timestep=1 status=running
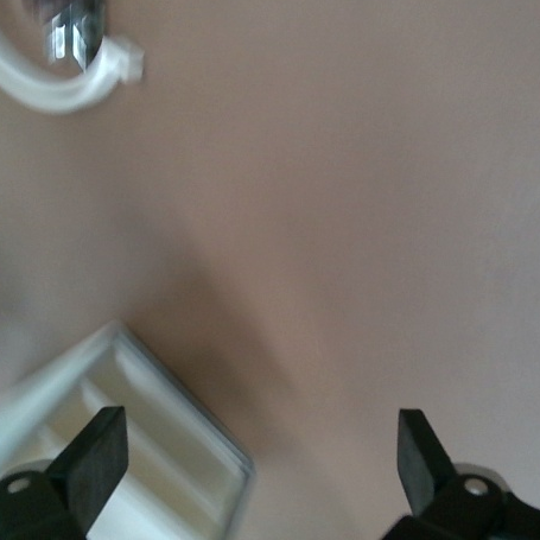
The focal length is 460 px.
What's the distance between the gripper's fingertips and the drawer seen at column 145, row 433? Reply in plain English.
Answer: The separation between the fingertips and the drawer seen at column 145, row 433 measures 447 mm.
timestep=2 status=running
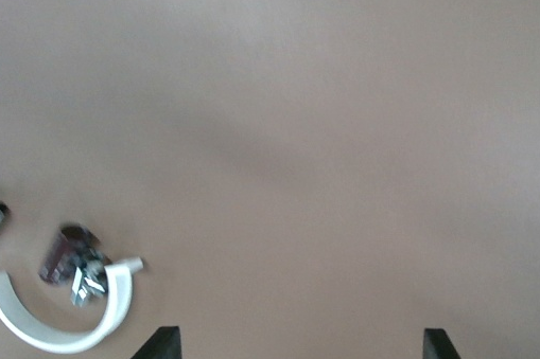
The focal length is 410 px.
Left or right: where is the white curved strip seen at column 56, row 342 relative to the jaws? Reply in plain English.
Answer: From the hand's current position, the white curved strip seen at column 56, row 342 is to the left.
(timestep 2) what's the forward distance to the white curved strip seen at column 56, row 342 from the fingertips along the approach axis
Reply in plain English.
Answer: The along-axis distance from the fingertips to the white curved strip seen at column 56, row 342 works out to 272 mm.
